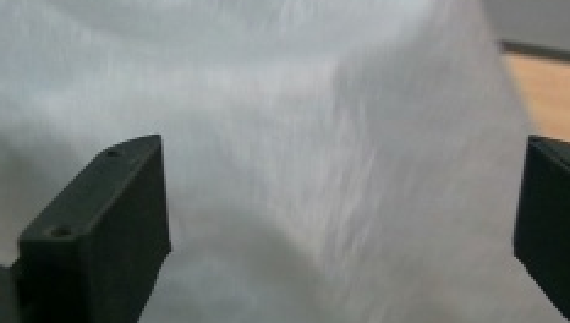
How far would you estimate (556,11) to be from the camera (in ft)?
5.642

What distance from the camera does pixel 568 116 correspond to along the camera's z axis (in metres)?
0.467

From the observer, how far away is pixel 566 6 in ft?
5.562

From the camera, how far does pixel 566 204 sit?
8.6 cm

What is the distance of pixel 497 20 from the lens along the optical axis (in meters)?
1.849

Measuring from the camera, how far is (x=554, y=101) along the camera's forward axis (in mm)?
490
